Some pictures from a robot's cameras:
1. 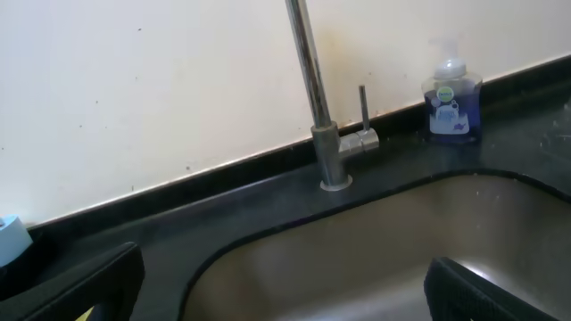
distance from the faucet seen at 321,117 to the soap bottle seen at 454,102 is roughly 19.6 cm
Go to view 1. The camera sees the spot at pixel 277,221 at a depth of 37.8 cm.
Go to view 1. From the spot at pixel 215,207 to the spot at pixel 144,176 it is 13.4 cm.
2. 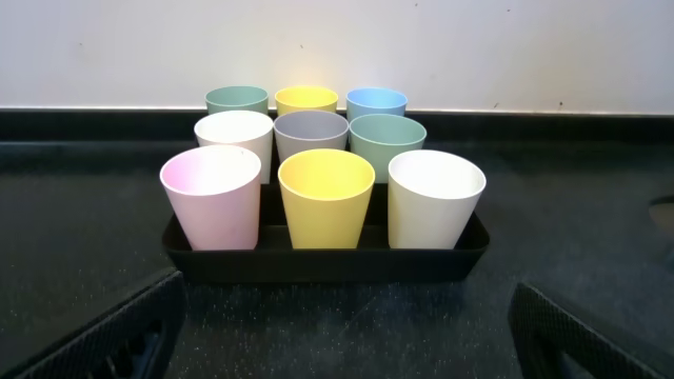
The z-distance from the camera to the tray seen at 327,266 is 28.7 cm.
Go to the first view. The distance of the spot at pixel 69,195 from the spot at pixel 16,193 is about 7.5 cm.
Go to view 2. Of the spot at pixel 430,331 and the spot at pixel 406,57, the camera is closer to the spot at pixel 430,331.
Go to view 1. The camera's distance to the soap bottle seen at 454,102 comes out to 41.0 cm.
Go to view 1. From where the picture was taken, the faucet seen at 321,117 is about 37.9 cm away.
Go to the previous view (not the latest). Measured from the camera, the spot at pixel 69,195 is 47.3 cm away.
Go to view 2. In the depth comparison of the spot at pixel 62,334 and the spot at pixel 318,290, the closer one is the spot at pixel 62,334.
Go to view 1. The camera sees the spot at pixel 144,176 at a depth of 47.8 cm.
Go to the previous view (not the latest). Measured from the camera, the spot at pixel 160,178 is 48.3 cm away.
